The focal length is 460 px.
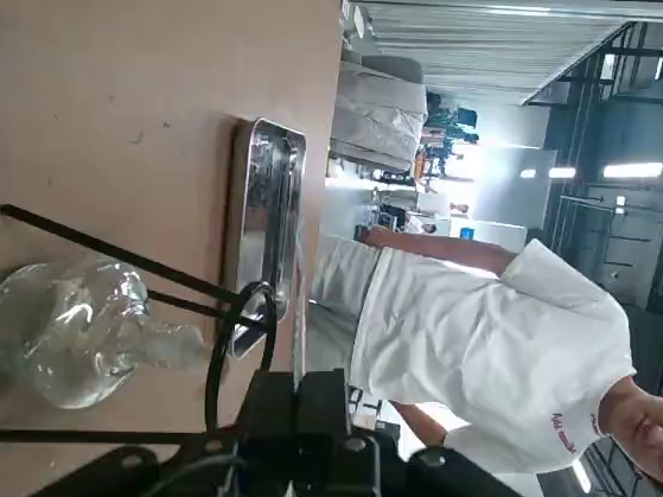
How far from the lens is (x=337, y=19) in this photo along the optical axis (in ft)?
2.571

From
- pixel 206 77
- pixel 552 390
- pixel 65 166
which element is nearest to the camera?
pixel 65 166

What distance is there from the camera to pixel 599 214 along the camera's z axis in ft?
17.946

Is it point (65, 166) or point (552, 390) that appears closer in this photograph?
point (65, 166)

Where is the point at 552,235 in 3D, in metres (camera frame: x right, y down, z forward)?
(2.729, -0.162, 5.669)

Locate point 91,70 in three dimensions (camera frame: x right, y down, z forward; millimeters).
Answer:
(-138, -103, 262)

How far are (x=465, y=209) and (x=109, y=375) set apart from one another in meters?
5.908

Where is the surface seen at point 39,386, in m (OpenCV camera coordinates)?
(-0.137, 0.065, 0.212)

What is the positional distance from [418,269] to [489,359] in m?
0.242

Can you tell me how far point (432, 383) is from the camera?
0.992m

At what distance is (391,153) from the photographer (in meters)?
1.779

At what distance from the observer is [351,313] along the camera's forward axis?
41.67 inches

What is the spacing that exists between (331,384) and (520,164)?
6110 millimetres

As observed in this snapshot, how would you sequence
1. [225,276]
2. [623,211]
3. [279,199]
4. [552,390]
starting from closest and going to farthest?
1. [225,276]
2. [279,199]
3. [552,390]
4. [623,211]

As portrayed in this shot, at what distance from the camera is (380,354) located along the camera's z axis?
3.321ft

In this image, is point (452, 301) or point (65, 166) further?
point (452, 301)

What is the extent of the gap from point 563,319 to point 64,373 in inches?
37.89

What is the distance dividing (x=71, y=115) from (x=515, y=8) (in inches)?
29.49

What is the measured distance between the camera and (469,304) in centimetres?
98.6

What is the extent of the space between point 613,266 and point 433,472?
6.024 m

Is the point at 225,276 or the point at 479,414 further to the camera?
the point at 479,414

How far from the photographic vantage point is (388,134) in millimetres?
1762

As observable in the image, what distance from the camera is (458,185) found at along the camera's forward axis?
5.829 m
